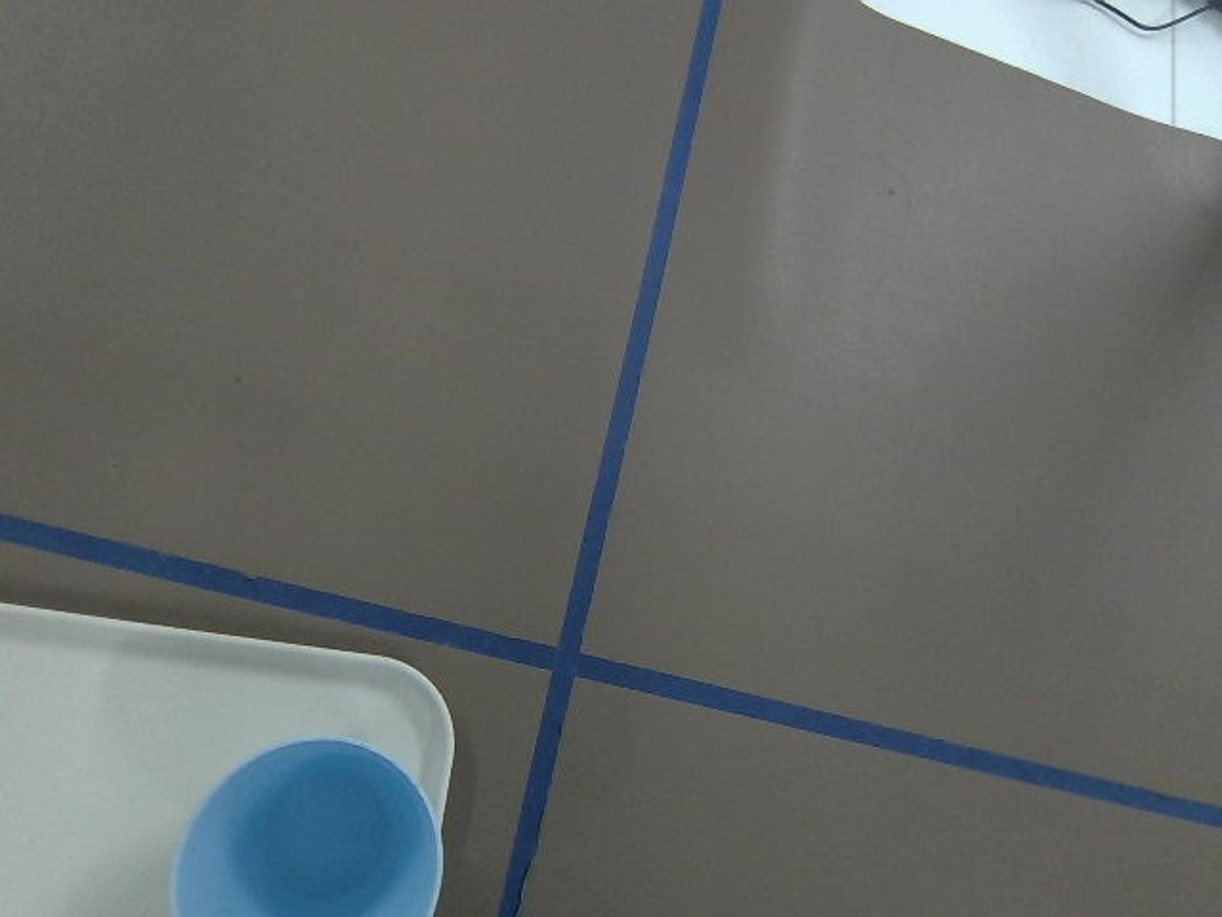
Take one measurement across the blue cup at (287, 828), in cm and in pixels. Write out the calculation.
True size ~ 7.1 cm
Opposite edges: (189, 828), (438, 828)
Size in the image = 438 - 189 = 249 px
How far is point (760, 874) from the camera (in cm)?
37.3
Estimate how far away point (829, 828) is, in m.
0.39
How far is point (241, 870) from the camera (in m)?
0.32
